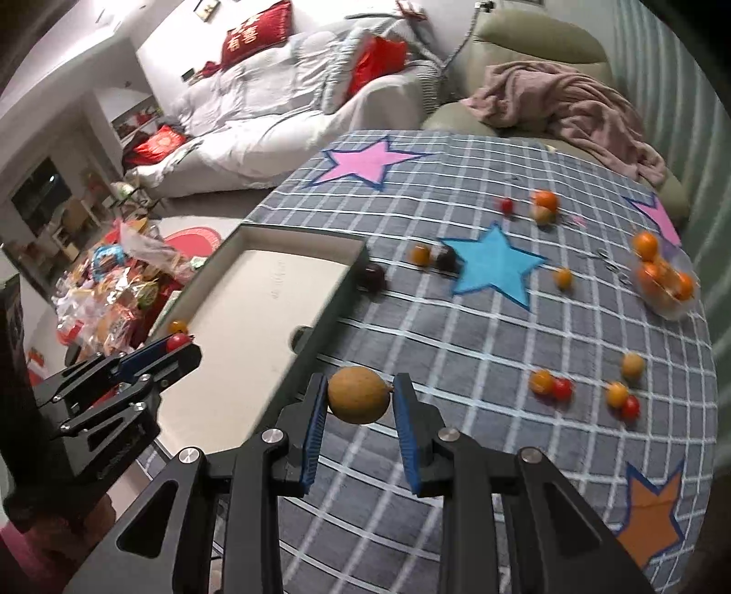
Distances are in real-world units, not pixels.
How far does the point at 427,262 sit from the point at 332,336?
126 mm

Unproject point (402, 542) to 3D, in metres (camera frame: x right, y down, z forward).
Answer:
(0.032, 0.167, 0.153)

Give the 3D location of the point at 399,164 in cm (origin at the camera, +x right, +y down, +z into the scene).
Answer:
(7.3, -26.2, 44.5)

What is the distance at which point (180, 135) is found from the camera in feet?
5.935

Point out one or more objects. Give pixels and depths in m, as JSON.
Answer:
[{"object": "checked cloth", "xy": [457, 343], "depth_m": 0.237}, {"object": "tan round fruit", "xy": [359, 395], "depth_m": 0.104}]

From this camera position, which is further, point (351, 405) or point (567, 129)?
point (567, 129)

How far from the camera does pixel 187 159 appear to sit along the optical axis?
1.430 meters

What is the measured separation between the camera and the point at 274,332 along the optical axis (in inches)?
11.13

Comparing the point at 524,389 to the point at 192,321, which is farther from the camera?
the point at 192,321

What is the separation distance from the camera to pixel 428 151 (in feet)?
1.504

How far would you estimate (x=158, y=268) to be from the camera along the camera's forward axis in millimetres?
672

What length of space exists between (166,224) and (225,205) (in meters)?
0.731

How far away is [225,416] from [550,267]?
374mm

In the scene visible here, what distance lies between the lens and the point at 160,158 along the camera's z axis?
66.07 inches

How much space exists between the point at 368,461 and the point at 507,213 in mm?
331

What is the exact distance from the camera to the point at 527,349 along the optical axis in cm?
21.7

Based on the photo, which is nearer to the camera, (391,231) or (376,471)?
(376,471)

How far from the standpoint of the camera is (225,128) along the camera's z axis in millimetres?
1454
